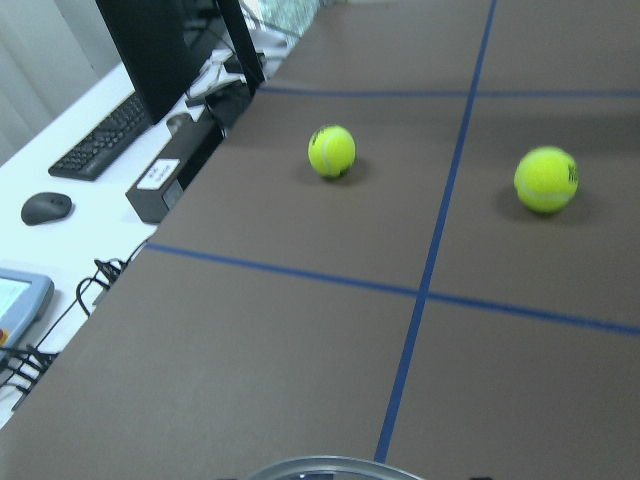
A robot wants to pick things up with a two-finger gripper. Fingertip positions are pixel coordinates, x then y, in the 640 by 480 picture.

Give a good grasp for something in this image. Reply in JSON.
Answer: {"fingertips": [[513, 164], [578, 192]]}

